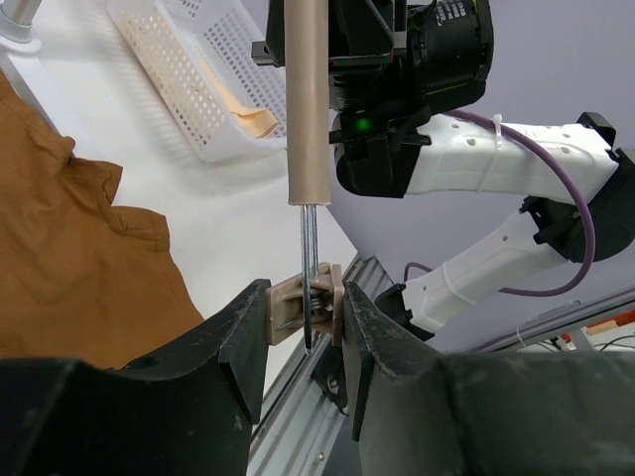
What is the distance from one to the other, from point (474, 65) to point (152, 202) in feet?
1.216

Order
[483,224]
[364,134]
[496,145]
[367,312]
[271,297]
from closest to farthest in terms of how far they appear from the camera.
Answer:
[367,312]
[271,297]
[364,134]
[496,145]
[483,224]

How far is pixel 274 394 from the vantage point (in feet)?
1.520

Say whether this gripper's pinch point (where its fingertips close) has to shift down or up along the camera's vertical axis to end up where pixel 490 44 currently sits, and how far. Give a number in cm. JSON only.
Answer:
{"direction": "up", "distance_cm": 15.1}

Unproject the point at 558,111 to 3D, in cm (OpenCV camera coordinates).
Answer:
(40.9, -22.7, 66.0)

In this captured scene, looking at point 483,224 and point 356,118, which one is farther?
point 483,224

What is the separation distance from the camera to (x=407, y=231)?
83.2 cm

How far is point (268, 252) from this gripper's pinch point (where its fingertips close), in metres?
0.449

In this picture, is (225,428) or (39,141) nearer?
(225,428)

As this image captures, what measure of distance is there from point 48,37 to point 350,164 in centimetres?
42.1

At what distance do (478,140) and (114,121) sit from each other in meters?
0.421

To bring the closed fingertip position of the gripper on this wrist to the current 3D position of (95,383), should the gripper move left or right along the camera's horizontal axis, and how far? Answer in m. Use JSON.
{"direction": "left", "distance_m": 0.018}

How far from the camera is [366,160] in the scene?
0.306m

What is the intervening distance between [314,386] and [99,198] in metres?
0.347

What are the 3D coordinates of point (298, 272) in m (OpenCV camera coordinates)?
(-0.036, 0.046, 0.626)

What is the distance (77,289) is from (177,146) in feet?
0.891

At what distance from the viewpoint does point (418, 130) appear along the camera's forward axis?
32.2 centimetres

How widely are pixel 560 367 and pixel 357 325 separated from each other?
0.211 feet

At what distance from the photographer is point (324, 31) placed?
0.428 ft

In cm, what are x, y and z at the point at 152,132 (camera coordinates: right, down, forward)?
(-22.6, -15.0, 52.0)

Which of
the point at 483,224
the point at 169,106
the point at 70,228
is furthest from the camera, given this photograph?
the point at 483,224

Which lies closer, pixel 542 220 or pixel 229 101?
pixel 542 220

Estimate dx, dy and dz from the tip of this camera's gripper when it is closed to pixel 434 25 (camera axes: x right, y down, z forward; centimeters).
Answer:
(8.2, -16.2, 10.8)

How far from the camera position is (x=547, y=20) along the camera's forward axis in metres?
0.622

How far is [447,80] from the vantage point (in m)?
0.278

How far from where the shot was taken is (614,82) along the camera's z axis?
620 mm

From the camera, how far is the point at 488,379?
33 mm
